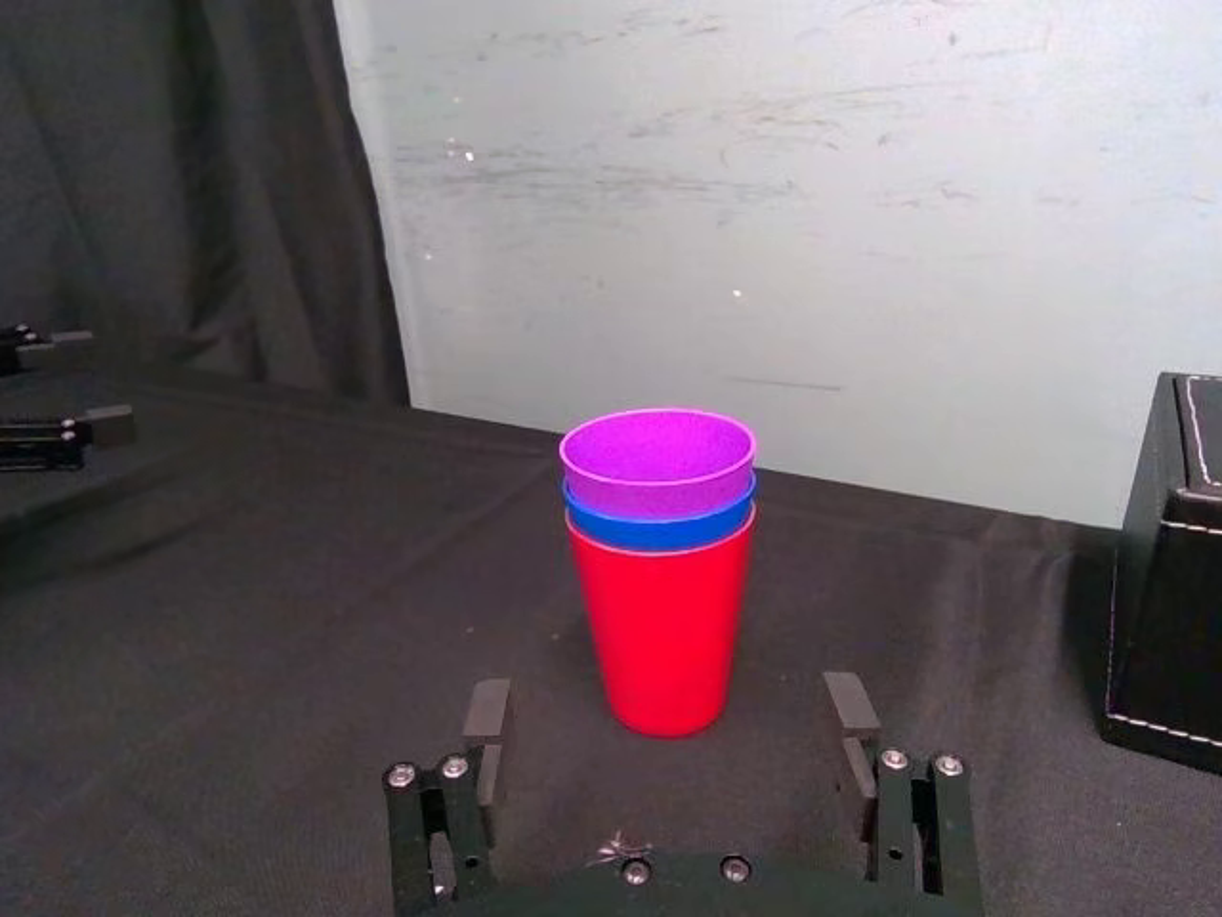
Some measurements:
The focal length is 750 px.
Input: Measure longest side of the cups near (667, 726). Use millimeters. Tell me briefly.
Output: From one end to the other, the cups near (667, 726) is roughly 116 millimeters.
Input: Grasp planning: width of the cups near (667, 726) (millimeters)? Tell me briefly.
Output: The true width of the cups near (667, 726) is 53 millimeters.
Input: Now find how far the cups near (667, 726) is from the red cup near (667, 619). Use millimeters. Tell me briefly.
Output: The estimated distance from the cups near (667, 726) to the red cup near (667, 619) is 51 millimeters.
